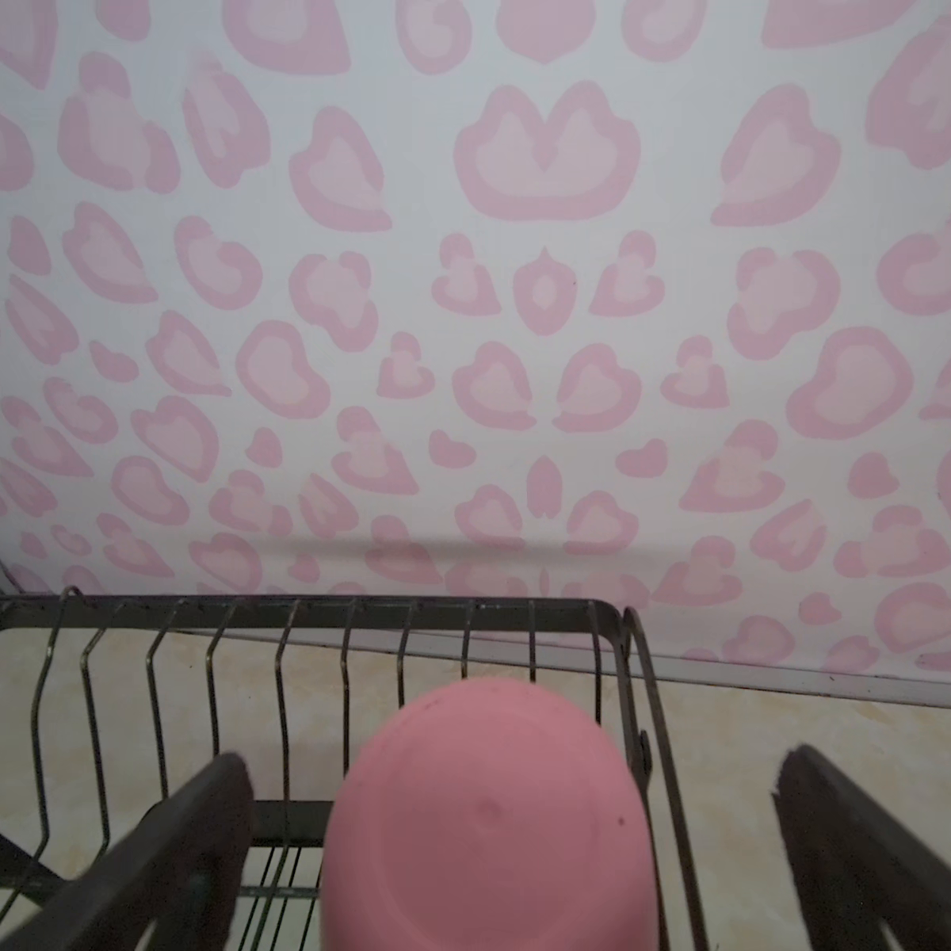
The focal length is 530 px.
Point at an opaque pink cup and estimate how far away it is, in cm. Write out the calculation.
Position in the image: (490, 840)
Endpoints: (331, 814), (643, 814)
Apparent size = 643 - 331 = 312 px
True size ≈ 5.8 cm
Distance from the camera = focal length * true size / apparent size = 530 * 5.8 / 312 = 9.9 cm
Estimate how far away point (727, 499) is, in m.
0.396
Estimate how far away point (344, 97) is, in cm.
29.7
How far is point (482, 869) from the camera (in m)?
0.091
